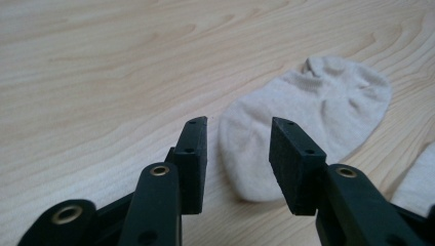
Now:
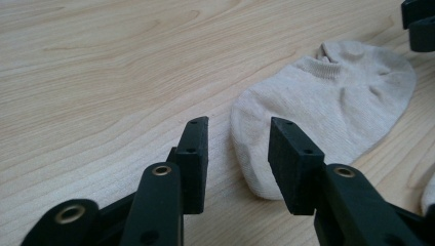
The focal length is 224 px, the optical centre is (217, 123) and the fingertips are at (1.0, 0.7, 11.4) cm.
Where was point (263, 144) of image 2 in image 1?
[249, 151]
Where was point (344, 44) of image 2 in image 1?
[327, 59]
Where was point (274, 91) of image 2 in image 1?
[261, 102]
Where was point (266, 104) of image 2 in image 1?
[253, 114]
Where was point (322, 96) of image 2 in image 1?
[305, 108]
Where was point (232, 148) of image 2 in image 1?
[220, 154]
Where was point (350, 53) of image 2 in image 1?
[332, 68]
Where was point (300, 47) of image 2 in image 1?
[287, 61]
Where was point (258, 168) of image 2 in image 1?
[243, 173]
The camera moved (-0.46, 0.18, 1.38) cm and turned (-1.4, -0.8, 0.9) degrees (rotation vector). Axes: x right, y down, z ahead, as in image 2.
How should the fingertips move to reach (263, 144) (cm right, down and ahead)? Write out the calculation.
Match in image 1: (249, 151)
Lens distortion: small
Corrected for the turn = (249, 151) rotated by (1.4, 0.8, -0.9) degrees = (252, 145)
Shift in x = 252 - 263 = -11 px
Pixels from centre = 252 - 217 = 35 px
Depth = (focal length * move right - pixels from centre * move ahead) / shift = (224 * (-0.46) - 35 * 1.38) / (-11) = (-103.04 - 48.3) / (-11) = -151.34 / (-11) = 13.8 cm
Right of the camera = (x - centre x) * depth / focal length = (263 - 217) * 13.8 / 224 = 2.8 cm
Down from the camera = (y - centre y) * depth / focal length = (144 - 123) * 13.8 / 224 = 1.3 cm
Offset = (right, down, depth) - fingertips = (2.8, 1.3, 13.8) - (1.0, 0.7, 11.4) = (1.8, 0.6, 2.4) cm
Is that point where the fingertips would close? no
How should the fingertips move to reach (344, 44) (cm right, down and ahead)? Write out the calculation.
Match in image 1: (327, 59)
Lens distortion: small
Corrected for the turn = (327, 59) rotated by (1.4, 0.8, -0.9) degrees = (331, 51)
Shift in x = 331 - 344 = -13 px
Pixels from centre = 331 - 217 = 114 px
Depth = (focal length * move right - pixels from centre * move ahead) / shift = (224 * (-0.46) - 114 * 1.38) / (-13) = (-103.04 - 157.32) / (-13) = -260.36 / (-13) = 20.0 cm
Right of the camera = (x - centre x) * depth / focal length = (344 - 217) * 20.0 / 224 = 11.3 cm
Down from the camera = (y - centre y) * depth / focal length = (44 - 123) * 20.0 / 224 = -7.1 cm
Offset = (right, down, depth) - fingertips = (11.3, -7.1, 20.0) - (1.0, 0.7, 11.4) = (10.3, -7.8, 8.6) cm
Is that point where the fingertips would close? no
